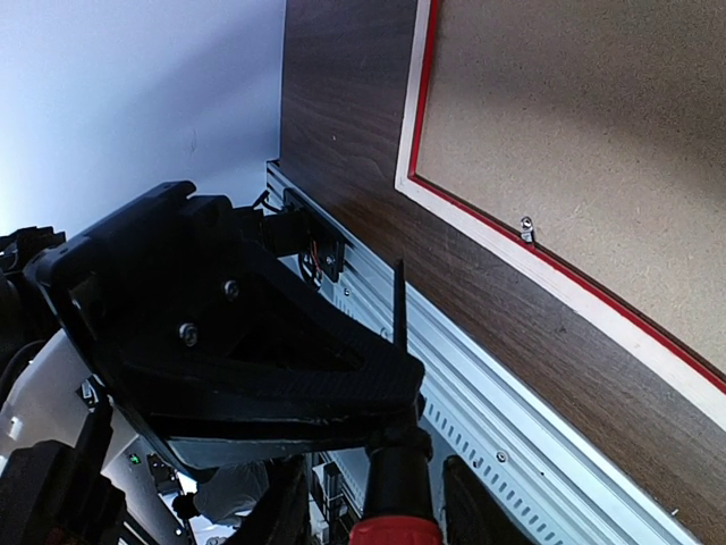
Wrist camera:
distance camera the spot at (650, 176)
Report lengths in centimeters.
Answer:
15.0 centimeters
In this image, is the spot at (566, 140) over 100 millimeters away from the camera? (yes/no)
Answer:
Yes
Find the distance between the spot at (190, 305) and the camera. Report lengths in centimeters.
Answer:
10.4 centimeters
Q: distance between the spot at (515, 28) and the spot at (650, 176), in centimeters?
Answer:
12.1 centimeters
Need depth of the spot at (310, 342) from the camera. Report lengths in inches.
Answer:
4.5 inches
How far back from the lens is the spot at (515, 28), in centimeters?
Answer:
19.3 centimeters
